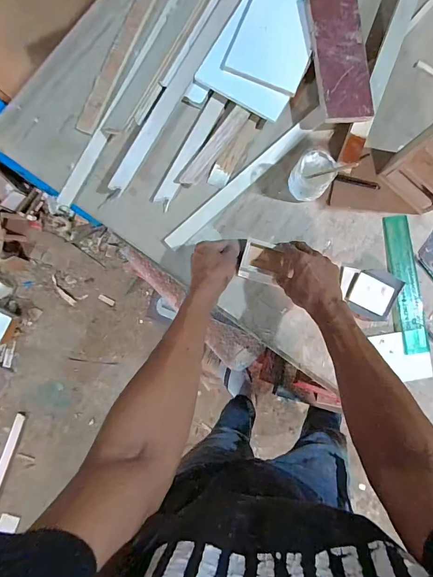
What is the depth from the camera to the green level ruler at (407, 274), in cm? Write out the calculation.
Edge pixels: (392, 215), (415, 354)
True span parallel to the image plane ≈ 25.7 cm
Span in the image = √((415 - 392)² + (354 - 215)²) = 141 px
Focal length ≈ 350 px
Depth = focal length · true span / span in the image = 350 · 25.7 / 141 = 63.8 cm
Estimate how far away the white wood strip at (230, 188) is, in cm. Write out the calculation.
Edge pixels: (168, 246), (302, 129)
True span parallel to the image plane ≈ 31.7 cm
Span in the image = √((302 - 168)² + (246 - 129)²) = 178 px
Depth = focal length · true span / span in the image = 350 · 31.7 / 178 = 62.3 cm
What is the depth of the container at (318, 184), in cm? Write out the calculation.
Edge pixels: (328, 152), (295, 199)
True span parallel to the image plane ≈ 9.9 cm
Span in the image = √((328 - 295)² + (199 - 152)²) = 57 px
Depth = focal length · true span / span in the image = 350 · 9.9 / 57 = 60.8 cm
